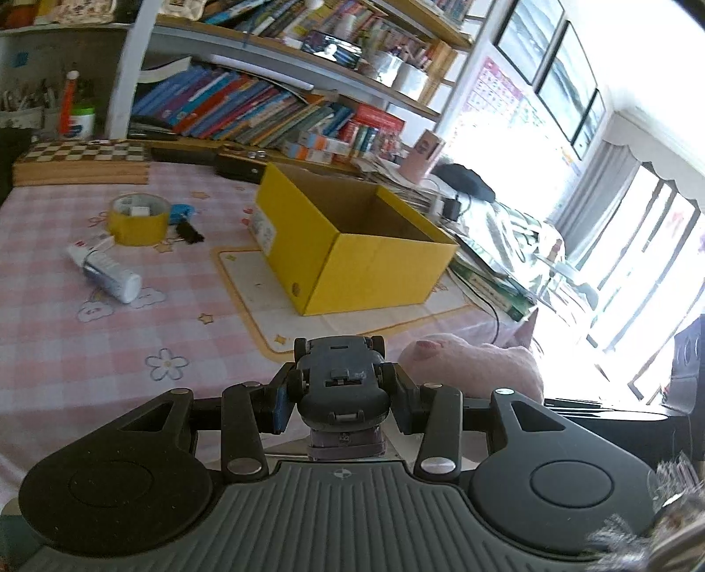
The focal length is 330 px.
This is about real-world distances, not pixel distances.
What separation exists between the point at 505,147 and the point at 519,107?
0.29 metres

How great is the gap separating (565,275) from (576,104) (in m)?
1.44

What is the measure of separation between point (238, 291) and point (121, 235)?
176 millimetres

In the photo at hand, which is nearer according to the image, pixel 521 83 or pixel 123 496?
pixel 123 496

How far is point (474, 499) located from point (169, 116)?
855mm

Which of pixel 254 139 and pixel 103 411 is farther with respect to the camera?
pixel 254 139

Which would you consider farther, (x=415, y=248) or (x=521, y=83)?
(x=521, y=83)

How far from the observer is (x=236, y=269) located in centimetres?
41.7

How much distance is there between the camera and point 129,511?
4.1 centimetres

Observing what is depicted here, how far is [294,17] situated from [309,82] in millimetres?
227

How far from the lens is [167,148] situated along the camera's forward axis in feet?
2.17

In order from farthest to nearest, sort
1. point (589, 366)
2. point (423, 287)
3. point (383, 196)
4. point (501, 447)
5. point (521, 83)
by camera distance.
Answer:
point (589, 366)
point (521, 83)
point (383, 196)
point (423, 287)
point (501, 447)

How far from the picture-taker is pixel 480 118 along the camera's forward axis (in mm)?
1459

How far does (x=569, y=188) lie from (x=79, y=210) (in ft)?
12.64

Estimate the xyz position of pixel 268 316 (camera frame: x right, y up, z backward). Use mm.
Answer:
(-82, -27, -369)

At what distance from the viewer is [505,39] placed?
1123mm

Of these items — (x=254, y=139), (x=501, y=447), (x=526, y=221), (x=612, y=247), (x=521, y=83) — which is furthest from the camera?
(x=612, y=247)

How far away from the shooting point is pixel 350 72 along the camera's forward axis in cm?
71.3

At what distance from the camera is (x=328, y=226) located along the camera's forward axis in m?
0.34

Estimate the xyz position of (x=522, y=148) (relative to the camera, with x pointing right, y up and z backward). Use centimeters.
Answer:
(122.6, 97.8, -182.2)

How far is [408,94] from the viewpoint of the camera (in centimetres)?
84.6

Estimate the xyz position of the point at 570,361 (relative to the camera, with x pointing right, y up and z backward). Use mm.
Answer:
(2074, -623, -2400)

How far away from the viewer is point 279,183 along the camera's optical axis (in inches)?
16.88
